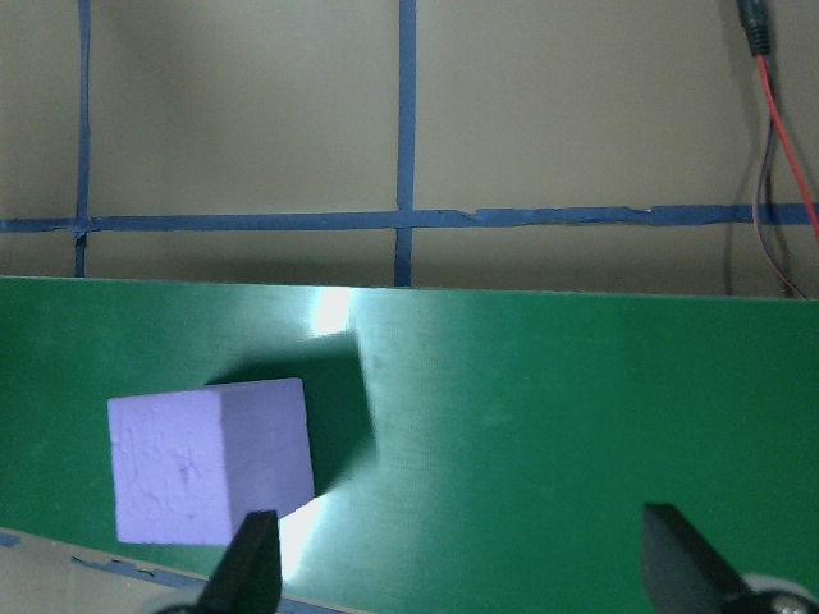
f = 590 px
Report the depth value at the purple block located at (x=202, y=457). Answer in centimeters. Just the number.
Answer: 23.6
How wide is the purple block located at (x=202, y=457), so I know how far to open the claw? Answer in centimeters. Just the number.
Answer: 8.2
